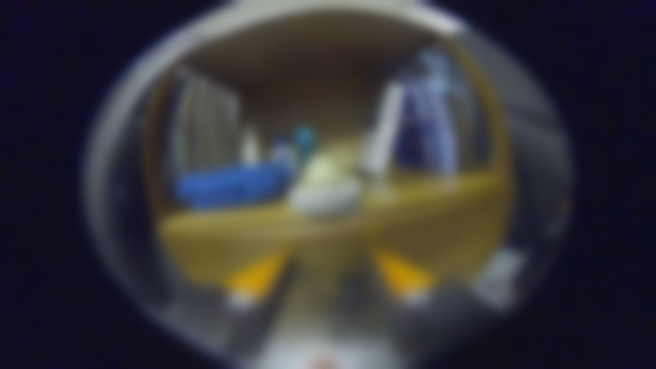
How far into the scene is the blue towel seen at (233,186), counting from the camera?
19.4 cm
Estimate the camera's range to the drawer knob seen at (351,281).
13.7 cm
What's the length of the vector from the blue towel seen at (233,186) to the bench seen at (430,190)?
24.9 cm
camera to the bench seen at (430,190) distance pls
17.8 cm
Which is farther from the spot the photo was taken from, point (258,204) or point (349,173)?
Point (349,173)
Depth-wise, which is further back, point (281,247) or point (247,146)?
Point (247,146)
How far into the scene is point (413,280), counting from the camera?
8.5 cm
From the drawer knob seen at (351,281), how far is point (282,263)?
6.8 cm
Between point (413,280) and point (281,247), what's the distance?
11.4 cm
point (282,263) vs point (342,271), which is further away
Point (342,271)
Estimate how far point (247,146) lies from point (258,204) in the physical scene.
27.5 cm
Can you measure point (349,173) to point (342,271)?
30.1 cm
